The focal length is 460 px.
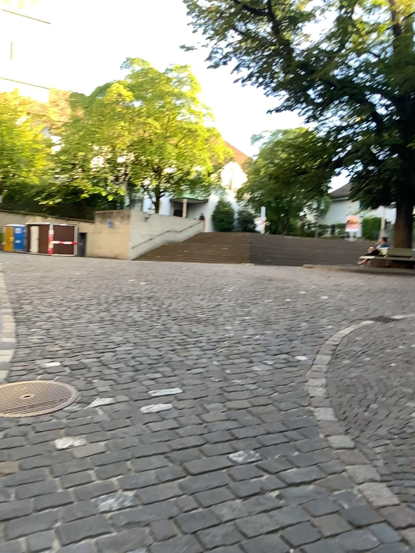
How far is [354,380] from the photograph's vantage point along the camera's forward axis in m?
4.08

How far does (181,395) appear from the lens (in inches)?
140

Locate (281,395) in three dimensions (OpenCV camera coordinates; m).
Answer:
(0.60, 1.01, 3.72)

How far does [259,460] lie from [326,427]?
708 millimetres

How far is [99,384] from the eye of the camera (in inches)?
146

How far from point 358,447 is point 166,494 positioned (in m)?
1.31

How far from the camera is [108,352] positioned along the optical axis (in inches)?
180

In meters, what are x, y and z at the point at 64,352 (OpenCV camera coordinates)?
(-1.40, 0.80, 4.52)

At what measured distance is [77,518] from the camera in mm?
2059

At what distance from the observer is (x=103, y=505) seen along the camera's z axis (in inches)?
85.0

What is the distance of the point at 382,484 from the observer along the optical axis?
2477 millimetres

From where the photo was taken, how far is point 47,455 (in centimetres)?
258

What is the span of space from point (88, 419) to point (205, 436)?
0.80 metres

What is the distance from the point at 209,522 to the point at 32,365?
8.52ft

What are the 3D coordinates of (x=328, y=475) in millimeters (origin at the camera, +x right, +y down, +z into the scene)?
(680, 1143, 2561)

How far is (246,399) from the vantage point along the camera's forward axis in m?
3.58
